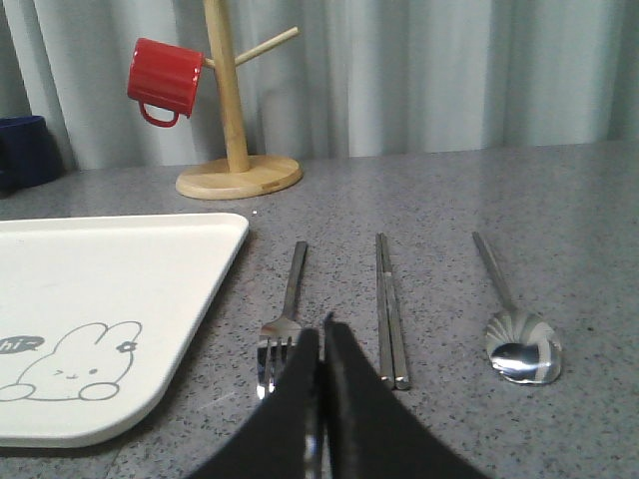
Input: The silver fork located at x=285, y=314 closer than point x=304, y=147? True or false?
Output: true
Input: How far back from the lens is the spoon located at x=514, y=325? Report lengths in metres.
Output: 0.272 metres
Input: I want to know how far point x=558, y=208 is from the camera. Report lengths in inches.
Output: 17.5 inches
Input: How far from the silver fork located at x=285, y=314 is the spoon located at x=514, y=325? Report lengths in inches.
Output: 5.3 inches
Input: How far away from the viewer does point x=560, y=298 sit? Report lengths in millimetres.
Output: 310 millimetres
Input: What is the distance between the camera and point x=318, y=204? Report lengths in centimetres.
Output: 49.9 centimetres
